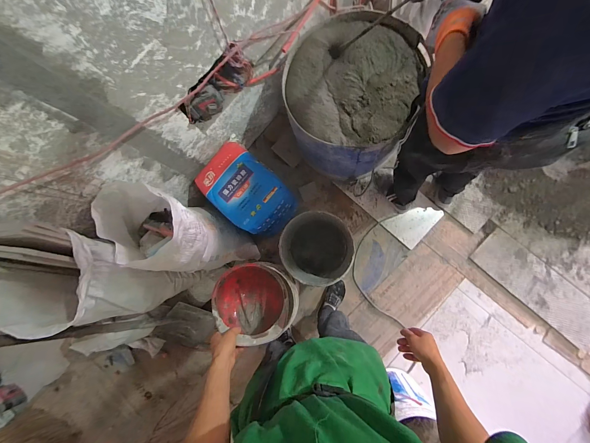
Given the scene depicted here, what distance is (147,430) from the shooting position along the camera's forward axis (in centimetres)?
128.7

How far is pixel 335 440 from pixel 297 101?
3.456 feet

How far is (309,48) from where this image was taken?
1.006 m

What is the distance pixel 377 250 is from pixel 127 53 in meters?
1.226

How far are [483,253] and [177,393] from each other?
1694 millimetres

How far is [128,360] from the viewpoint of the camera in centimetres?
134.7

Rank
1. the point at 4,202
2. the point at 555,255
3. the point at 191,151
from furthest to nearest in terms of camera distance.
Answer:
the point at 555,255, the point at 191,151, the point at 4,202

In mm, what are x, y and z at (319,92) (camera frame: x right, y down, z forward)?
(97, -515, 1024)

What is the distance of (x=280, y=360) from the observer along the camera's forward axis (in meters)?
0.567

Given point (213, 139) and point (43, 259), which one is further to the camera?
point (213, 139)

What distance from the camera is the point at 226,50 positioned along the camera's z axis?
863mm

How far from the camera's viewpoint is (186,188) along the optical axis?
1212 mm

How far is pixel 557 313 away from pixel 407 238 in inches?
27.77

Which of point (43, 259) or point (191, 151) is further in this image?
point (191, 151)

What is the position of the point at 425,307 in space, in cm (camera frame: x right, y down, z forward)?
(63.8, 41.7, 124.7)

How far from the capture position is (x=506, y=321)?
3.889 ft

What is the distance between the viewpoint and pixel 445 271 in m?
1.253

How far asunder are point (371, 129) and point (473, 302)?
95.8 centimetres

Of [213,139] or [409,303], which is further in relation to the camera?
[409,303]

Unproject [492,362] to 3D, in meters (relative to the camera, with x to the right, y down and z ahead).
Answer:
(0.900, 0.641, 1.168)

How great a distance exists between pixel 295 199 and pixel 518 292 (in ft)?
3.795

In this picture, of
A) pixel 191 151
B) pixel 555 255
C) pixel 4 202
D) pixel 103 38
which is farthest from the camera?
pixel 555 255

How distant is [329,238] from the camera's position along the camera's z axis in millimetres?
1184
